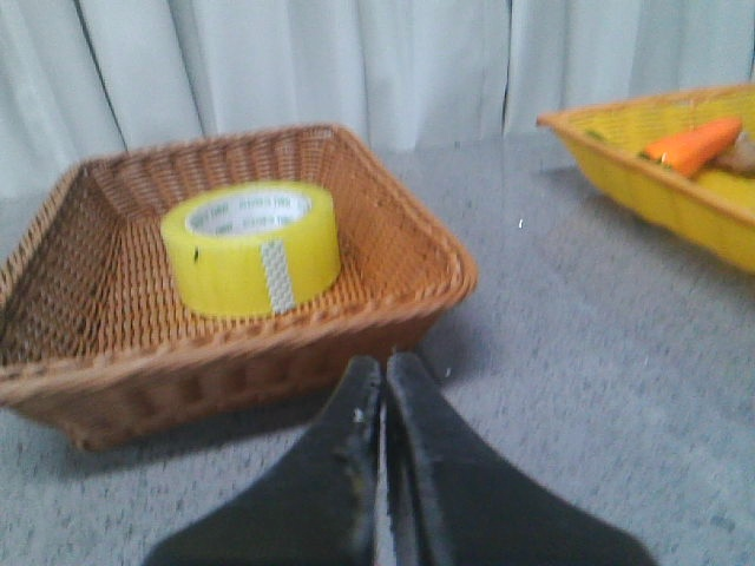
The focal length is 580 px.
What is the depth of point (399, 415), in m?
0.086
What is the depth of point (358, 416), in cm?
8.4
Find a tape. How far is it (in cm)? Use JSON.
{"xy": [253, 245], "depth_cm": 33.1}
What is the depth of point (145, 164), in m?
0.511
